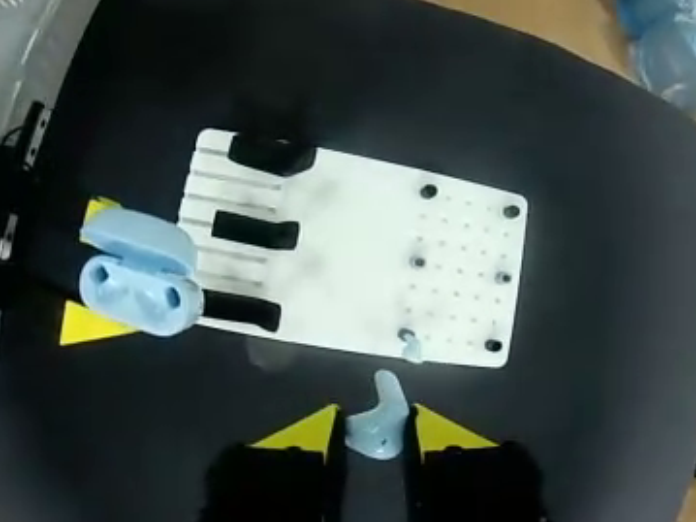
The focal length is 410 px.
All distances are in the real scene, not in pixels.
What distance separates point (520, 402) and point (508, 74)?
0.326 meters

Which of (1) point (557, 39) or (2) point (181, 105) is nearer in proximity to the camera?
(2) point (181, 105)

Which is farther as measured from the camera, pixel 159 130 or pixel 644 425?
pixel 644 425

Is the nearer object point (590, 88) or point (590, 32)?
point (590, 88)

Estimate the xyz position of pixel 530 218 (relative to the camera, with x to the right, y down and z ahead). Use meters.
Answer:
(0.169, -0.040, 0.356)

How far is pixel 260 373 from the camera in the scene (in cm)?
31.9

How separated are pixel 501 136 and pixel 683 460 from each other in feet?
1.665

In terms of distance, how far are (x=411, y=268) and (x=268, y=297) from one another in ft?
0.387

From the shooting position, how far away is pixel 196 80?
1.063ft

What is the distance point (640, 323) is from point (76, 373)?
57.1 centimetres

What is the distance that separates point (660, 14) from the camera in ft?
3.373

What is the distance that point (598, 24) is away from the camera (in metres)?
1.256

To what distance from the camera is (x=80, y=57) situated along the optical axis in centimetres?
30.9

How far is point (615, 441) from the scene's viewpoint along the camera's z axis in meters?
0.358

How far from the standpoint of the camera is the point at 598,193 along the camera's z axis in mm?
369

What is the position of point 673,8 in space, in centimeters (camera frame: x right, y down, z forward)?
(118.9, -97.0, 94.7)

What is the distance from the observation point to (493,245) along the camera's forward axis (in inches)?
13.55

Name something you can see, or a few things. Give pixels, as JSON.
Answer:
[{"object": "earbud", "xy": [377, 420]}]
